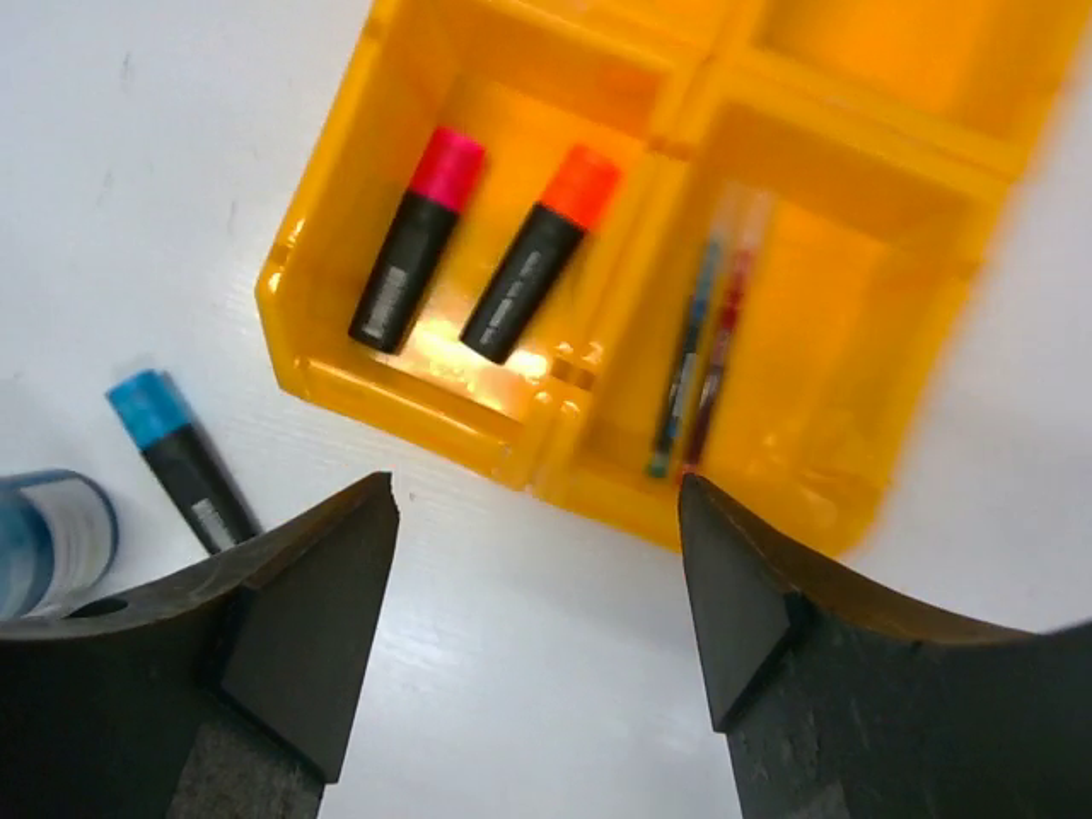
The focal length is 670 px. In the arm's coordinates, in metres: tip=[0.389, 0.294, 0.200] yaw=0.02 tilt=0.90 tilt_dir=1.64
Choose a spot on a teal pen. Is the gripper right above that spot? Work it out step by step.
Teal pen: pixel (690, 365)
Where the gripper would land: (567, 462)
Error right in the picture ~ 0.054 m
Error up in the picture ~ 0.042 m
Picture right, in the arm's axes = (cos(yaw), sin(yaw)) = (cos(0.02), sin(0.02)) = (1.000, 0.020)
Picture up, in the arm's axes = (-sin(yaw), cos(yaw)) = (-0.020, 1.000)
Move = error right * picture right + error up * picture up = 0.054 * (1.000, 0.020) + 0.042 * (-0.020, 1.000) = (0.053, 0.043) m
New position = tip + move = (0.389, 0.294) + (0.053, 0.043) = (0.442, 0.337) m
Distance to move = sqrt(0.053**2 + 0.043**2) = 0.068 m
Lined up (within 0.02 m)? 0.068 >= 0.02, so no
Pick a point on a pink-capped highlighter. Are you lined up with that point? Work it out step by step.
Pink-capped highlighter: pixel (417, 238)
Where the gripper would land: (567, 462)
Error right in the picture ~ -0.070 m
Error up in the picture ~ 0.098 m
Picture right, in the arm's axes = (cos(yaw), sin(yaw)) = (cos(0.02), sin(0.02)) = (1.000, 0.020)
Picture up, in the arm's axes = (-sin(yaw), cos(yaw)) = (-0.020, 1.000)
Move = error right * picture right + error up * picture up = -0.070 * (1.000, 0.020) + 0.098 * (-0.020, 1.000) = (-0.072, 0.097) m
New position = tip + move = (0.389, 0.294) + (-0.072, 0.097) = (0.317, 0.391) m
Distance to move = sqrt((-0.072)**2 + 0.097**2) = 0.121 m
Lined up (within 0.02 m)? 0.121 >= 0.02, so no
